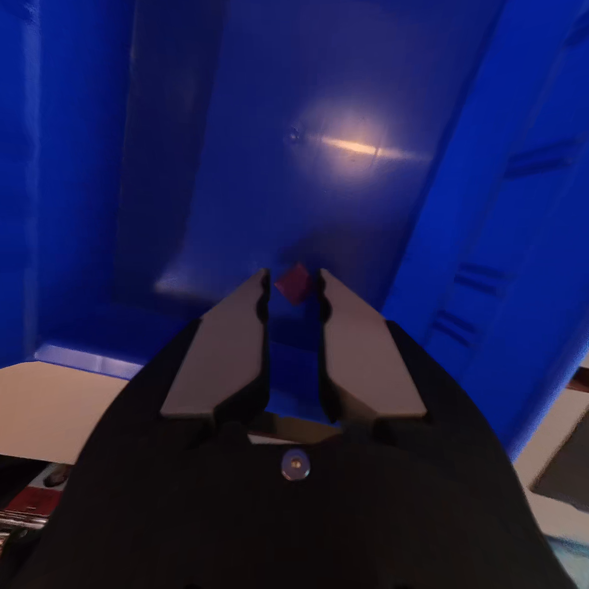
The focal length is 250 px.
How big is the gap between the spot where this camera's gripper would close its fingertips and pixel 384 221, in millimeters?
66

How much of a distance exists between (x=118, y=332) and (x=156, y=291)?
0.112 feet

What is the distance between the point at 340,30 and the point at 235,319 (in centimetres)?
16.1

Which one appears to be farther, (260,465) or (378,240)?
(378,240)

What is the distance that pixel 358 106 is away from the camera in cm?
14.1

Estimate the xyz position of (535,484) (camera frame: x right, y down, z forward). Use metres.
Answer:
(0.219, 0.173, 0.225)

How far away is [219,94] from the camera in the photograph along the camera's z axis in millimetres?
138

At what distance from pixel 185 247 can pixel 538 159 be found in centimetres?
17.7

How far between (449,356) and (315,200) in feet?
0.36

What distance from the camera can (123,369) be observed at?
129 millimetres

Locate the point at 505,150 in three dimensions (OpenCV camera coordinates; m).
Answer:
(0.091, -0.063, 0.107)

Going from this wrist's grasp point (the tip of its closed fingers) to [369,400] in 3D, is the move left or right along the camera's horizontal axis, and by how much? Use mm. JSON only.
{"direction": "right", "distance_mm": 20}

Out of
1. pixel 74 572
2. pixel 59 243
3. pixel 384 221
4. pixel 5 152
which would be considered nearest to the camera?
pixel 74 572

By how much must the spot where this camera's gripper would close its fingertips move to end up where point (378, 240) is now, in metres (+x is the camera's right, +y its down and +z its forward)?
(0.054, -0.021, 0.007)

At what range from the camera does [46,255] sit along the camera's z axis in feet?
0.39

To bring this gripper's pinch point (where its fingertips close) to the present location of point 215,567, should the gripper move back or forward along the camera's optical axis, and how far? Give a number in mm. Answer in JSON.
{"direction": "back", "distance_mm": 115}

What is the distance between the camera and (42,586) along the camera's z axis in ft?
0.12

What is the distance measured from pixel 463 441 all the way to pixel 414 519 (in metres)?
0.02

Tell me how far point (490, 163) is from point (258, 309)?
12.4 cm

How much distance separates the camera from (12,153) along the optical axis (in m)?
0.10

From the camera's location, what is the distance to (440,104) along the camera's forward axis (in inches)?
5.52

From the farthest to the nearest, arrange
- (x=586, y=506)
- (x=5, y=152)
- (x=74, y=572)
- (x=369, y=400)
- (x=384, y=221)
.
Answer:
1. (x=586, y=506)
2. (x=384, y=221)
3. (x=5, y=152)
4. (x=369, y=400)
5. (x=74, y=572)

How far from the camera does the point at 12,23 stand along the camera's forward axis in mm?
85

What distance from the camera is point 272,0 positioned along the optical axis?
5.02 inches

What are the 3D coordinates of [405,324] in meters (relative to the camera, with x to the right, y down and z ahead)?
(0.064, 0.018, 0.143)

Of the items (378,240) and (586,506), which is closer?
(378,240)

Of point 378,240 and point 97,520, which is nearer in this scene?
point 97,520
